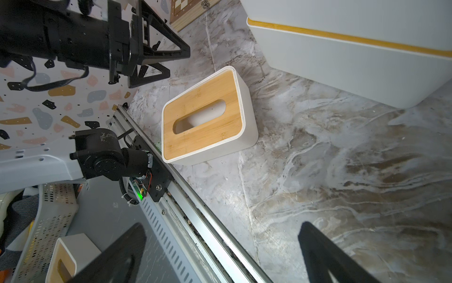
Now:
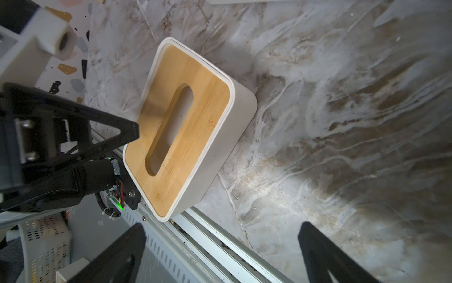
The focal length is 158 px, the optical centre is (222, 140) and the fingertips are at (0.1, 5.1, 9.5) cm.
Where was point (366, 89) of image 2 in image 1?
[376, 164]
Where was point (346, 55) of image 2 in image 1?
[365, 137]
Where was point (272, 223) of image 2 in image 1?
[283, 247]
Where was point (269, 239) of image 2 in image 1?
[277, 259]
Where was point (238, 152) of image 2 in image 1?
[266, 180]
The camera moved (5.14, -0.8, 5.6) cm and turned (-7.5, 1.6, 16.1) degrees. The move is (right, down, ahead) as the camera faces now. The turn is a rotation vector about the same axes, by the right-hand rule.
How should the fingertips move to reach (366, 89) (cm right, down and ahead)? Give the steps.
Same point in image 1: (376, 164)
Lens distortion: small, but non-square pixels can throw off triangulation
Depth ≈ 13.4 cm
Right of the camera ≈ 12.3 cm
Down from the camera ≈ -4.1 cm
From the fingertips = (right, down, depth) - fingertips = (12.3, -4.1, 13.4) - (0.1, 5.1, 9.5) = (12.2, -9.2, 3.9) cm
Is that point where the fingertips would close? no
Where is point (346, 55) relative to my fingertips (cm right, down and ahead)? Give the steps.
Same point in image 1: (365, 137)
Lens distortion: small, but non-square pixels can throw off triangulation
Depth ≈ 14.1 cm
Right of the camera ≈ 11.1 cm
Down from the camera ≈ -7.1 cm
From the fingertips = (right, down, depth) - fingertips = (11.1, -7.1, 14.1) - (0.1, 5.1, 9.5) = (11.0, -12.2, 4.6) cm
Is that point where the fingertips would close? no
